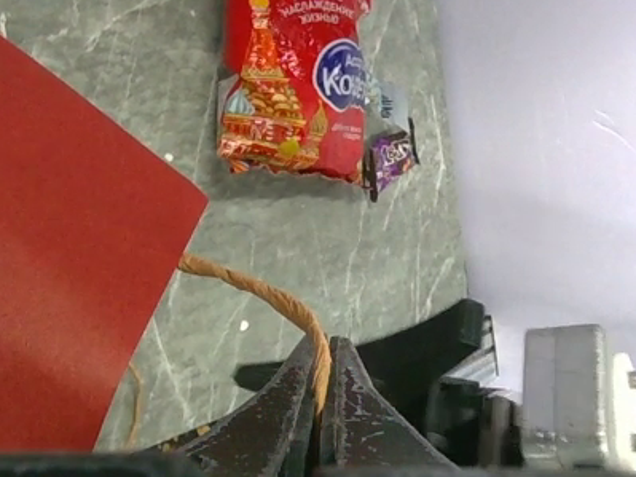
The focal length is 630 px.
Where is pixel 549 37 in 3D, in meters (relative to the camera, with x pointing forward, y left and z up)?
(0.826, -0.309, 0.268)

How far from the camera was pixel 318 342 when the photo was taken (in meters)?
0.137

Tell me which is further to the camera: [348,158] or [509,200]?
[509,200]

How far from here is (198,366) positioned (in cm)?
52.0

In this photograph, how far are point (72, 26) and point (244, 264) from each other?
23.2 cm

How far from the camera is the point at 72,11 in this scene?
0.466 meters

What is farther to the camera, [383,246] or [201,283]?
[383,246]

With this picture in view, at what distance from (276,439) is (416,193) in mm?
736

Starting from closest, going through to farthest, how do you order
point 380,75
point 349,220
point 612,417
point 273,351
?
point 612,417
point 273,351
point 349,220
point 380,75

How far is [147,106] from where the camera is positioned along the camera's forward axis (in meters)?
0.506

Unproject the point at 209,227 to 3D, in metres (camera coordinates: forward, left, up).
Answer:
(0.542, 0.092, 0.009)

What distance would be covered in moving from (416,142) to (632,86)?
0.277 metres

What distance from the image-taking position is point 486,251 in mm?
918

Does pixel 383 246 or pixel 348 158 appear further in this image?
pixel 383 246

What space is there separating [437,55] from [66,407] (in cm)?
81.1

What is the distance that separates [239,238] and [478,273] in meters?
0.484

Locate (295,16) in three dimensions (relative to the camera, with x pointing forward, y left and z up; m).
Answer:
(0.520, 0.018, 0.181)

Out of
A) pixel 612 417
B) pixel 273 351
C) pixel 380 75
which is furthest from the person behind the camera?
pixel 380 75

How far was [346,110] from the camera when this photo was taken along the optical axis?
56.9cm

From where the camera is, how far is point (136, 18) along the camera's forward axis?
1.659 feet

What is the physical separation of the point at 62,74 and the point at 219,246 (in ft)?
0.594

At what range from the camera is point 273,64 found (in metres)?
0.518

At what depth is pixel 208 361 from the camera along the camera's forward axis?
52.9cm
